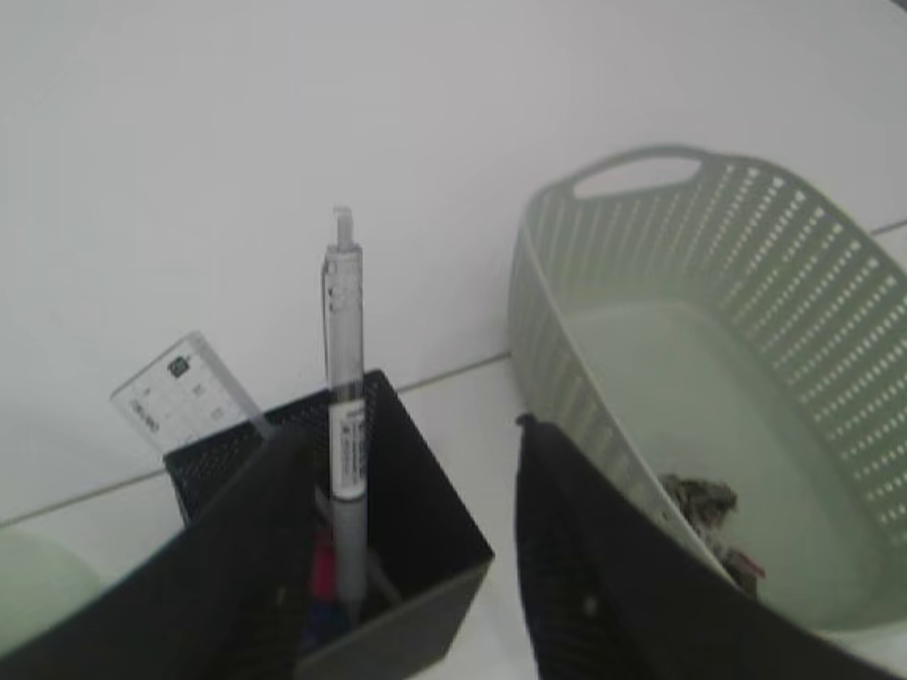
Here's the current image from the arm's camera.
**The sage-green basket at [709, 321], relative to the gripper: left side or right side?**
right

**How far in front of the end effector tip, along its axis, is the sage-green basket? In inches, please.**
11.1 inches

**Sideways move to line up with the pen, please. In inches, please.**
0.8 inches left

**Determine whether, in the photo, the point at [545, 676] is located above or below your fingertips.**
below

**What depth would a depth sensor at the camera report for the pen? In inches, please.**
8.9 inches

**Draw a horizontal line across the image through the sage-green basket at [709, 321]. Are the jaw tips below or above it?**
below

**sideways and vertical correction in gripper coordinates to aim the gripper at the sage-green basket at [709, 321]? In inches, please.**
6.3 inches right, then 4.0 inches down

